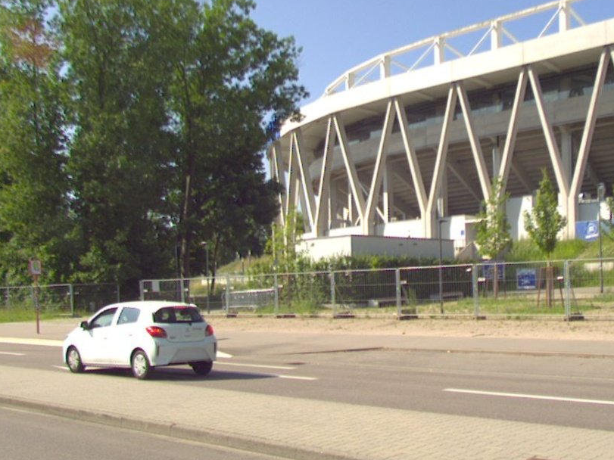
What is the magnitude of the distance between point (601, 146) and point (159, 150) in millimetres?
49710

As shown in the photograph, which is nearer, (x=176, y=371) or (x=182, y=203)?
(x=176, y=371)

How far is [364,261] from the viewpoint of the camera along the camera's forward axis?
39792 millimetres

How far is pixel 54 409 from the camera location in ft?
33.2

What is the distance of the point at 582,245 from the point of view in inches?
2536

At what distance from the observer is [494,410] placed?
31.6ft

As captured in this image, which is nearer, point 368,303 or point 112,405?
point 112,405

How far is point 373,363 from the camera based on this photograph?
17.8 m

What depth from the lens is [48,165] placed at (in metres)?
57.1

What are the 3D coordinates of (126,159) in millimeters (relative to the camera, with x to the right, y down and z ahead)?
(-12005, -4491, 51380)

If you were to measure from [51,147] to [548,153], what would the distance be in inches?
1721

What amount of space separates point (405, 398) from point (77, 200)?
4920cm

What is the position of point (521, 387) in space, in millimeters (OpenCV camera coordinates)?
(3604, 2580, 12412)

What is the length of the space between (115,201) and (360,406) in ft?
145

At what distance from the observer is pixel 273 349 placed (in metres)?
21.6

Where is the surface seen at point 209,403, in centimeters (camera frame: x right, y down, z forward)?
(-130, 227, 1003)

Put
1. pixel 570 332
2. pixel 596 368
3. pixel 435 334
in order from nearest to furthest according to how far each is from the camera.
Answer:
pixel 596 368
pixel 570 332
pixel 435 334

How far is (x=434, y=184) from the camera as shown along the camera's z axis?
261 ft

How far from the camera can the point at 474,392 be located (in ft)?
39.8

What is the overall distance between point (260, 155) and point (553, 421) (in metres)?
55.4

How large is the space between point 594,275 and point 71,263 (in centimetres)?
3708

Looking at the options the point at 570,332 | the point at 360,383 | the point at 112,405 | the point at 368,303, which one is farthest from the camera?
the point at 368,303
